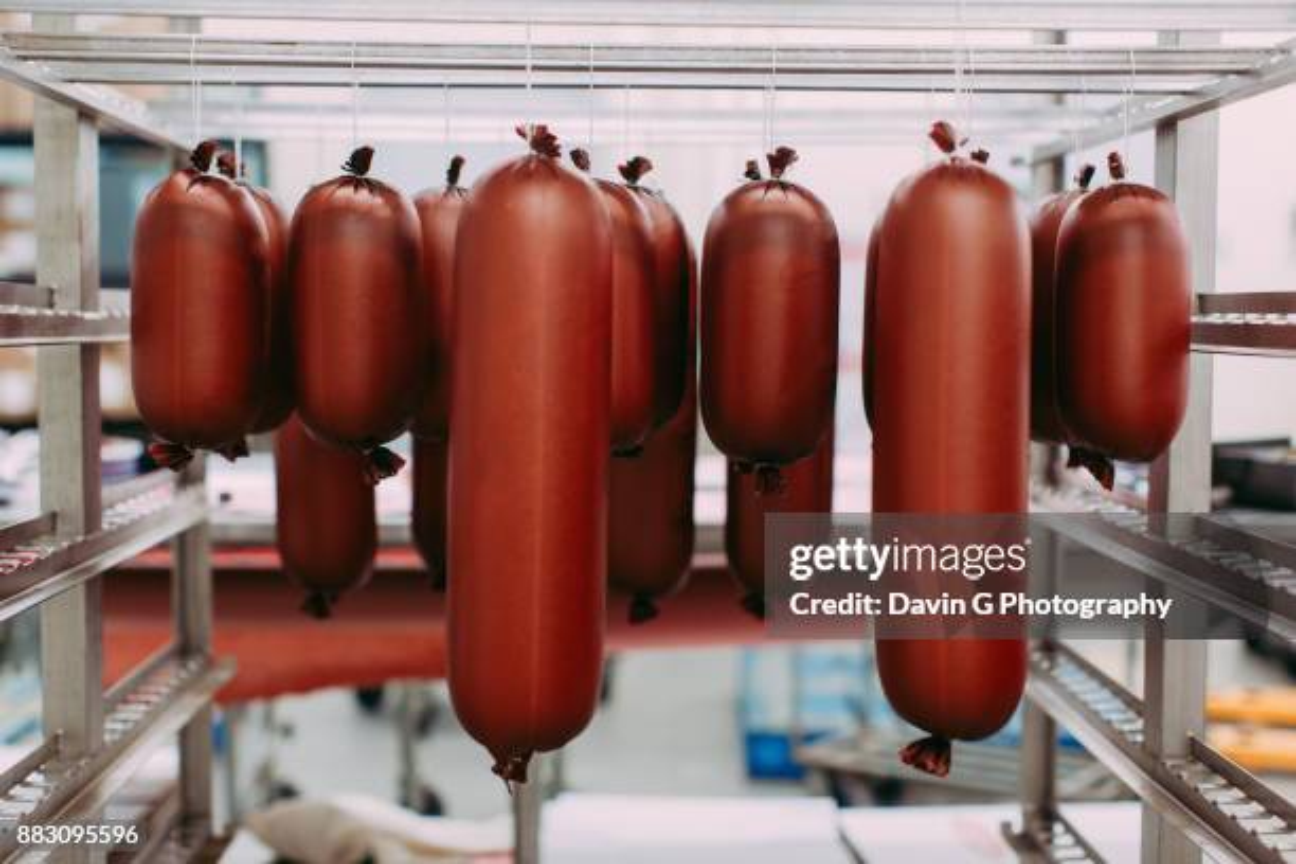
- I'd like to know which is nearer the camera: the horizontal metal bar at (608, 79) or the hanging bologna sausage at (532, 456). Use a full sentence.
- Comparing the horizontal metal bar at (608, 79) with the hanging bologna sausage at (532, 456), the nearer to the camera is the hanging bologna sausage.
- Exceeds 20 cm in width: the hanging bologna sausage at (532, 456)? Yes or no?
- No
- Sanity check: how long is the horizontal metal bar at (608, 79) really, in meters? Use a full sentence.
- Along its longest axis, the horizontal metal bar at (608, 79) measures 0.941 m.
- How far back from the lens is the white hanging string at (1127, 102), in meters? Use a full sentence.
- Along the camera's viewing axis, the white hanging string at (1127, 102) is 1.459 m out.
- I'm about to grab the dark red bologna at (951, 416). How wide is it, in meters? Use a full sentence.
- The dark red bologna at (951, 416) is approximately 0.104 m in width.
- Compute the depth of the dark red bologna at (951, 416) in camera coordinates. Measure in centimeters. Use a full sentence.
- The distance from the camera to the dark red bologna at (951, 416) is 129.5 cm.
